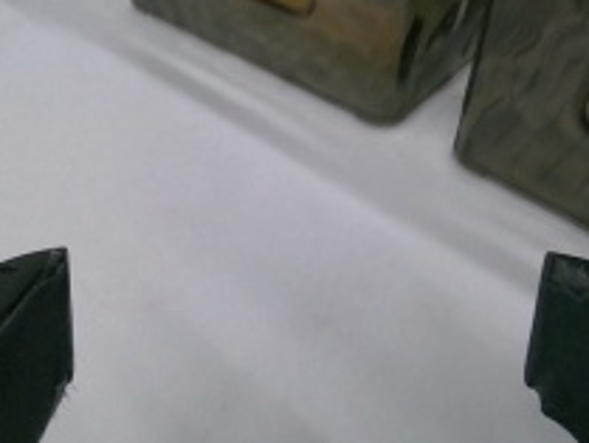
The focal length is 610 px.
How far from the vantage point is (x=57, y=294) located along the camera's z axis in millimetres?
85

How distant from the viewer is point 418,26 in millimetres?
197

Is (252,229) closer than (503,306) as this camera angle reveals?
No

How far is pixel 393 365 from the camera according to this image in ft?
0.513

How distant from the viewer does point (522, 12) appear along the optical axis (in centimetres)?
16.1

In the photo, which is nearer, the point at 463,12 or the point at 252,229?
the point at 252,229

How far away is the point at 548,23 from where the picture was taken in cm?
15.8

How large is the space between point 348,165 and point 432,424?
91 millimetres

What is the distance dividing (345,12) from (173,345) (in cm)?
11.6

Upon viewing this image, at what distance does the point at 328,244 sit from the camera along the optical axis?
7.23 inches

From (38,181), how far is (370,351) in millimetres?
127

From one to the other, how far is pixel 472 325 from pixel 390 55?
0.089 meters

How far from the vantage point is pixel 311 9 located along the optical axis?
0.207m

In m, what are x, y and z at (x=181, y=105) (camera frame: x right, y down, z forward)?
(-0.043, -0.044, 0.232)

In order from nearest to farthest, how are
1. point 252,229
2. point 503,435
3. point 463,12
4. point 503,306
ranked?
1. point 503,435
2. point 503,306
3. point 252,229
4. point 463,12

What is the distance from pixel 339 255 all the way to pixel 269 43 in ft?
0.310

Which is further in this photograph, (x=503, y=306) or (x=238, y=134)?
(x=238, y=134)

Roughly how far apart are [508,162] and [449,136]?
2.8 centimetres

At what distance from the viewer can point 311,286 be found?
17.4 centimetres

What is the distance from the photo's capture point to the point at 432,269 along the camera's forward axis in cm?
17.6

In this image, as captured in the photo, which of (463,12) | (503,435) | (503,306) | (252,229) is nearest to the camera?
(503,435)

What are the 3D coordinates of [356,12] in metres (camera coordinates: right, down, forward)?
(0.019, -0.065, 0.196)

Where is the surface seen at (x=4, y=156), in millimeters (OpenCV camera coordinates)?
(-106, -24, 216)
